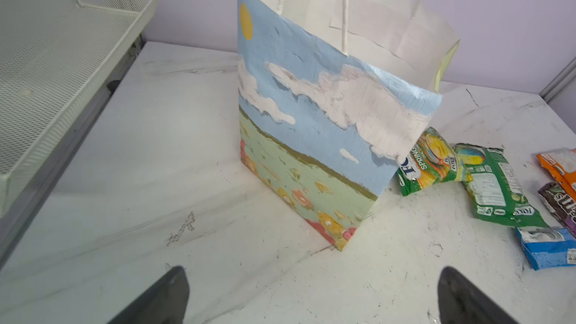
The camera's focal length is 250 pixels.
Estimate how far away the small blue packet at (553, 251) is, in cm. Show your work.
Actual size ≈ 6.3 cm
Edges: (552, 228), (554, 267)
Apparent size = sqrt((554 - 552)^2 + (267 - 228)^2) = 39 px
Depth = focal length * actual size / apparent size = 250 * 6.3 / 39 = 40.4 cm
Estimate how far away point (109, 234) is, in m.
0.322
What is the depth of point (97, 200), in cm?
34.5
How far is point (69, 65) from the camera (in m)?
0.316
